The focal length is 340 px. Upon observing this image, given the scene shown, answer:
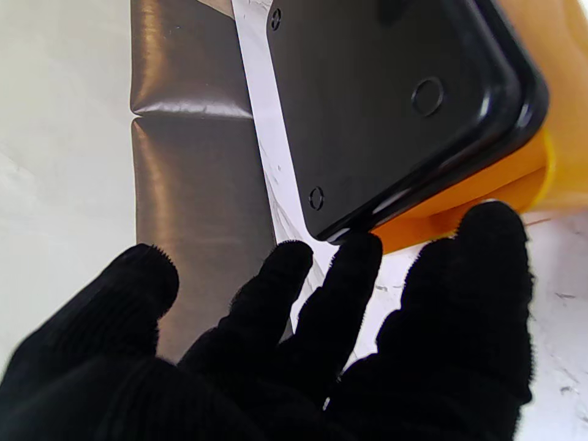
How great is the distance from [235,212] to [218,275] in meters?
0.091

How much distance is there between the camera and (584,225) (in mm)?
150

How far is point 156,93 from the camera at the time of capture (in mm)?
476

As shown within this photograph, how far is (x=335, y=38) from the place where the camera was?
0.153 metres

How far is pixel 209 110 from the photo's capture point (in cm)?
50.8

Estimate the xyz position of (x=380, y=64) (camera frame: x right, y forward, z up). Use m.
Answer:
(0.032, 0.130, 0.059)

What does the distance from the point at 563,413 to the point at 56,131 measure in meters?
0.523

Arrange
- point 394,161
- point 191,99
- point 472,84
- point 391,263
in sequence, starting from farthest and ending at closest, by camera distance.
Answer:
point 191,99
point 391,263
point 394,161
point 472,84

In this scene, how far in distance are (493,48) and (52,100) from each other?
49.1 cm

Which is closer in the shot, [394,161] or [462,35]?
[462,35]

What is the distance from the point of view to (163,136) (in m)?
0.456

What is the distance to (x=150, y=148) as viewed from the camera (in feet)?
1.447

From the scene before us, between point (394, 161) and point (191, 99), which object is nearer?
point (394, 161)

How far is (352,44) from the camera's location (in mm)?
143

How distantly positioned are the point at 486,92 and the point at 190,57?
0.530 meters

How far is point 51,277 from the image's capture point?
347 mm

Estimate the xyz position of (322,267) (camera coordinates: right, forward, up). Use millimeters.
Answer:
(29, 354, -49)

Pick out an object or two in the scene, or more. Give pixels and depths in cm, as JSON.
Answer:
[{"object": "orange wall", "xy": [576, 135], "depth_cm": 11.0}, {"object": "black panel", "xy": [381, 103], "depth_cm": 13.0}]
